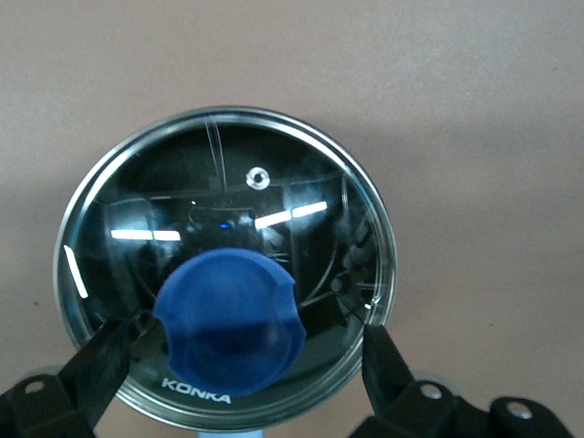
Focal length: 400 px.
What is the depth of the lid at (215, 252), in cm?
20.1
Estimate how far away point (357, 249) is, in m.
0.201
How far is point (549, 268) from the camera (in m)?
0.310
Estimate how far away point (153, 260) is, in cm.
20.4
